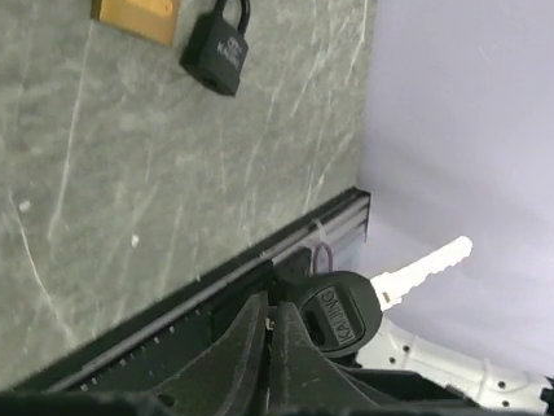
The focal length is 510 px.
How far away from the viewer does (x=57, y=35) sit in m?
0.338

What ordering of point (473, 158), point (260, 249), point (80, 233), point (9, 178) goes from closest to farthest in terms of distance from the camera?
point (9, 178) → point (80, 233) → point (260, 249) → point (473, 158)

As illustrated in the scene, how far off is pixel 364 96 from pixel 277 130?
0.708ft

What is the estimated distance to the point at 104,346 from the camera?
0.442 metres

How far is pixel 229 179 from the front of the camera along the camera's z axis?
20.69 inches

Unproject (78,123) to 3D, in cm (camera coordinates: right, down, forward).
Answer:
(-14.0, -5.9, 36.7)

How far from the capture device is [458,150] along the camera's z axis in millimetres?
733

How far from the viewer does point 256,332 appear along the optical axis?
110 mm

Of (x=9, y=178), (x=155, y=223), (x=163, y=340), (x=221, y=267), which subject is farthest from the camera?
(x=221, y=267)

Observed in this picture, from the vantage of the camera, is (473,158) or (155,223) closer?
(155,223)

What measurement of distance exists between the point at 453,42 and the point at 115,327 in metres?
0.561

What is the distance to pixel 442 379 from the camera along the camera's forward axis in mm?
503

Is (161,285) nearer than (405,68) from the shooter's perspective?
Yes

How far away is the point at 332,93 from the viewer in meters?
0.652

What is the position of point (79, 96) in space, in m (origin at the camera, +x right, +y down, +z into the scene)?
(-0.136, -0.076, 0.362)

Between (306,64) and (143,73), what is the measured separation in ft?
0.774

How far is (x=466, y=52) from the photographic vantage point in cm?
68.7

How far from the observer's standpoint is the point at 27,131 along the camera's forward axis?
337 mm

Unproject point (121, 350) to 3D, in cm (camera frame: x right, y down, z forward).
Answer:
(-14.3, 13.1, 46.2)

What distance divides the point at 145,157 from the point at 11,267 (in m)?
0.134

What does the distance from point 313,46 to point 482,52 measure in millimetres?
247

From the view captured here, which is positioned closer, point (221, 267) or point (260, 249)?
point (221, 267)

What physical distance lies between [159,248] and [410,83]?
463 mm
